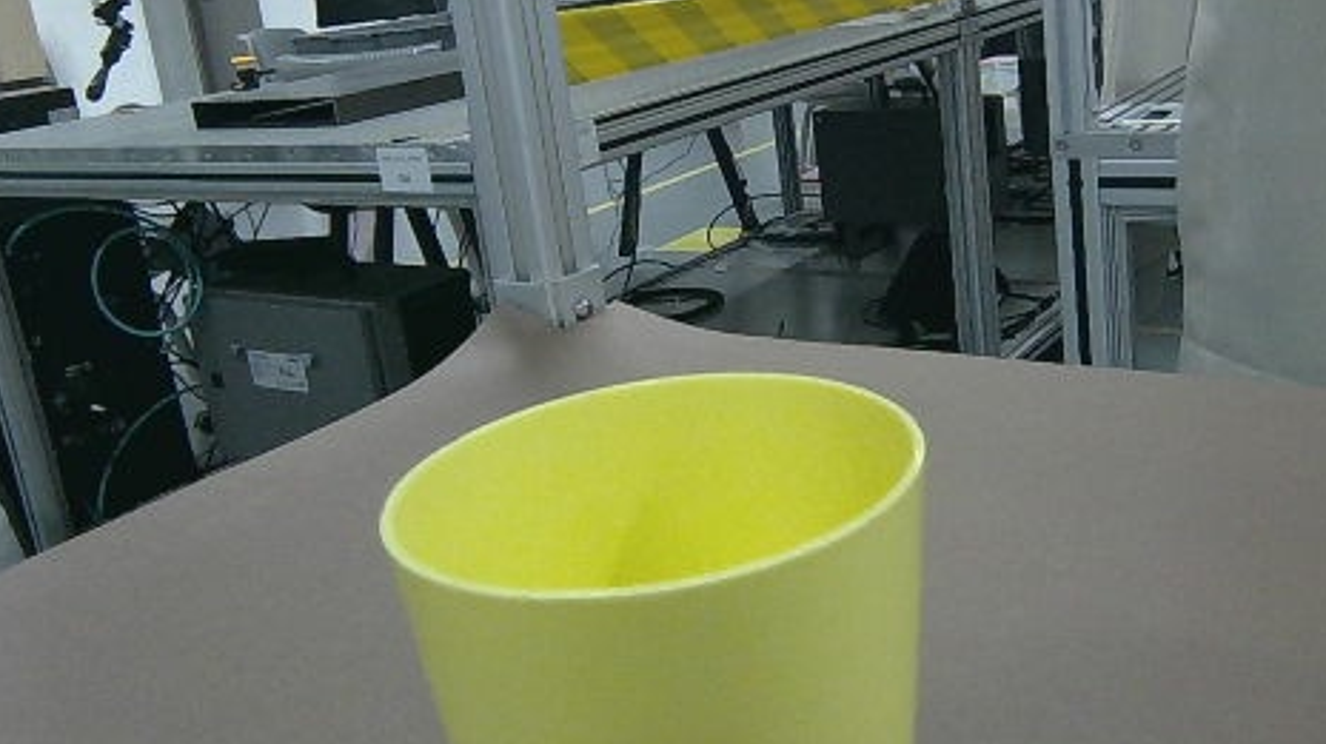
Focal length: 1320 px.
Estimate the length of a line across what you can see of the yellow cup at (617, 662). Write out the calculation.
Real size ≈ 7.1 cm
Opposite edges: (423, 662), (916, 662)
Apparent size = 916 - 423 = 493 px
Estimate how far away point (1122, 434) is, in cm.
41.9
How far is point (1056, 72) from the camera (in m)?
1.03
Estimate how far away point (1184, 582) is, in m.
0.33
